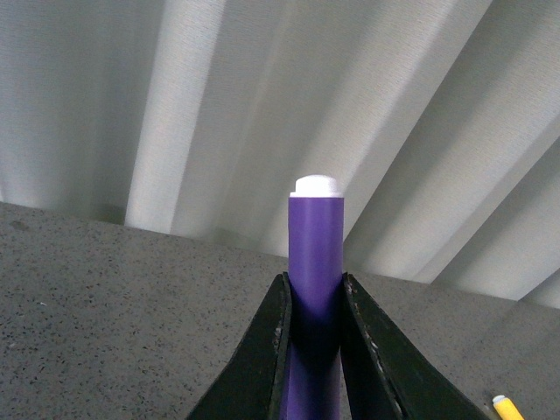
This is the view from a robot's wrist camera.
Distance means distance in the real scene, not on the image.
The distance separating the spot at (165, 37) and the spot at (141, 209) is roughly 16.0 cm.
The range from the camera to the spot at (514, 238) is 46.3 cm.
Of the spot at (403, 255) and the spot at (141, 209), the more remote from the camera is the spot at (403, 255).
The scene depth at the spot at (370, 16) is 28.7 cm.
